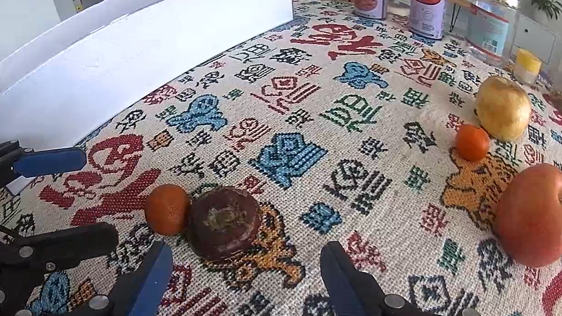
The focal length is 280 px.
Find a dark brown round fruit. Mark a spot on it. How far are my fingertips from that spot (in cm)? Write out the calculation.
Where the fingertips would meet: pixel (247, 250), depth ≈ 12.9 cm
Dark brown round fruit: pixel (226, 223), depth ≈ 15.0 cm
Ahead = object depth - fingertip depth = 15.0 - 12.9 = 2.1 cm
Right of the fingertips ≈ -1.1 cm
Down from the fingertips ≈ -1.0 cm
Distance = √(ahead² + right² + down²) = √(2.1² + (-1.1)² + (-1.0)²) = 2.6 cm
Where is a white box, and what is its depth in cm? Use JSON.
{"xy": [132, 51], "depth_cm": 26.5}
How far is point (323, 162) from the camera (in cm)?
20.0
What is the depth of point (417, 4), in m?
0.322
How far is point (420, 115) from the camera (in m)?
0.219
